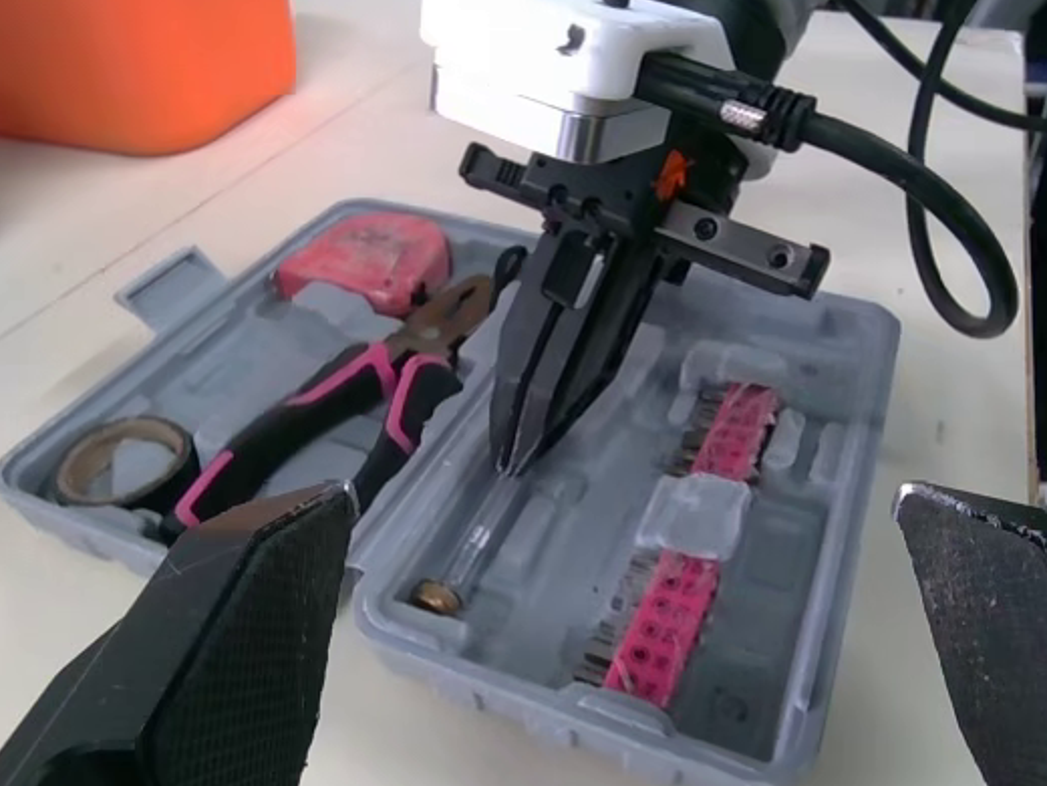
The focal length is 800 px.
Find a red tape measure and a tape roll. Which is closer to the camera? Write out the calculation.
Red tape measure: at (363, 258), depth ≈ 32.4 cm
Tape roll: at (121, 462), depth ≈ 25.7 cm
Compare the depths: 25.7 < 32.4
Closer: tape roll
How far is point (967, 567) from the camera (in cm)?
8.7
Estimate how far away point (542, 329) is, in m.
0.23
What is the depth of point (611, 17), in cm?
13.8
